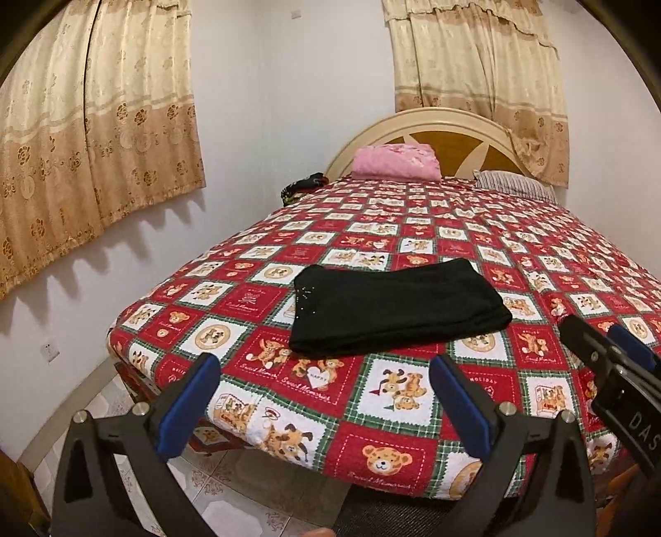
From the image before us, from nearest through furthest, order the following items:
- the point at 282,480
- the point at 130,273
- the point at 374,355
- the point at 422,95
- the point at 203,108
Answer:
the point at 374,355 < the point at 282,480 < the point at 130,273 < the point at 203,108 < the point at 422,95

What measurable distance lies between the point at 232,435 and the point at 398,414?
0.176 metres

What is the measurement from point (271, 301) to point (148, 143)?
1186mm

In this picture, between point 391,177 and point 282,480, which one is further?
point 391,177

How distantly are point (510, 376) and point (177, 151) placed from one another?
1.564 metres

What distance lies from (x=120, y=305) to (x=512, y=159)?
8.737 ft

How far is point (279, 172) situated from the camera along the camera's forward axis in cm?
212.3

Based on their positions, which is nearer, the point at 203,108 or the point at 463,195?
the point at 463,195

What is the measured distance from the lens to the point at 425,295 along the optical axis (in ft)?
1.059

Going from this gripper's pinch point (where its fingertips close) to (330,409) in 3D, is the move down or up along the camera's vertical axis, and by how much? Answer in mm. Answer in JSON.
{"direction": "down", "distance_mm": 90}

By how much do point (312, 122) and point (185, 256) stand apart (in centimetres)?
146.1

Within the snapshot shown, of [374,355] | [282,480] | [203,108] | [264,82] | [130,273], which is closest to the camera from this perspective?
[374,355]

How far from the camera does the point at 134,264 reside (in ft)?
3.407

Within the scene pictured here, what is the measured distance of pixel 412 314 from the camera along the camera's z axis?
29.2 centimetres

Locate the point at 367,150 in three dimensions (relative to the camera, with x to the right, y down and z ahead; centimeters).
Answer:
(29.4, -85.6, 148.0)

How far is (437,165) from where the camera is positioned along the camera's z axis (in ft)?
4.475

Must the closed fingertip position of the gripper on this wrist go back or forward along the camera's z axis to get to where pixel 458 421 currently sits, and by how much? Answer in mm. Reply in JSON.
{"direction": "back", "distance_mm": 58}

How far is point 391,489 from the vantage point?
15.9 cm

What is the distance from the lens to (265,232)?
708mm

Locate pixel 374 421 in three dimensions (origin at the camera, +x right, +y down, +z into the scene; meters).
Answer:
(0.048, 0.131, 0.209)

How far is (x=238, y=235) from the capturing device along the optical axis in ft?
2.592

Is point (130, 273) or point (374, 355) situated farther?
point (130, 273)

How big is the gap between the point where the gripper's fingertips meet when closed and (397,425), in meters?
0.140

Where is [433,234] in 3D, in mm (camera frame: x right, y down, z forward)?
(277, -118, 581)

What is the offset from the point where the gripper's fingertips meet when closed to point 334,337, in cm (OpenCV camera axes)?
(1.2, 2.6, 14.4)

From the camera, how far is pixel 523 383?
202 millimetres

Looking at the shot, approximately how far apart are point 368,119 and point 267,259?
5.634ft
